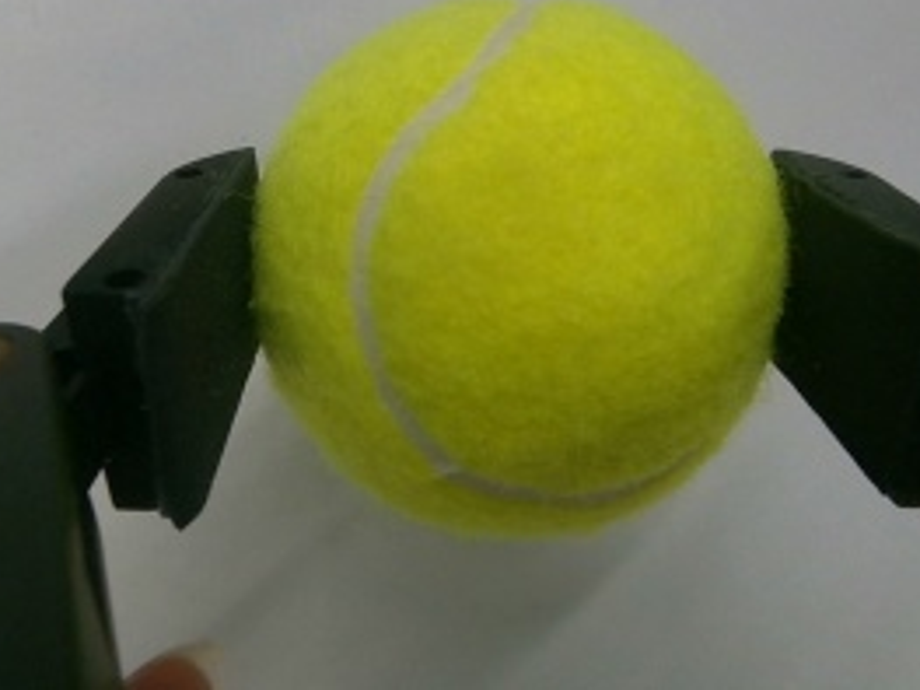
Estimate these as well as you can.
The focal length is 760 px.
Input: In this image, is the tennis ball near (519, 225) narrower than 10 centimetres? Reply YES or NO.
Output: YES.
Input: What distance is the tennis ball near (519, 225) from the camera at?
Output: 84 millimetres.
